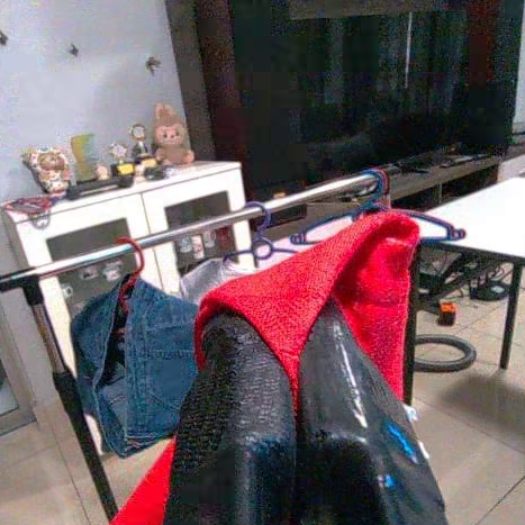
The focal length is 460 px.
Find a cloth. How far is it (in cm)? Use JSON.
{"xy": [136, 373], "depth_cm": 71.2}
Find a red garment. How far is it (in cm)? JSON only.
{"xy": [359, 269], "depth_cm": 10.2}
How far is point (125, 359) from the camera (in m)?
0.707
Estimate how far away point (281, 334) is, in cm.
7.0
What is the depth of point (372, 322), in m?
0.101
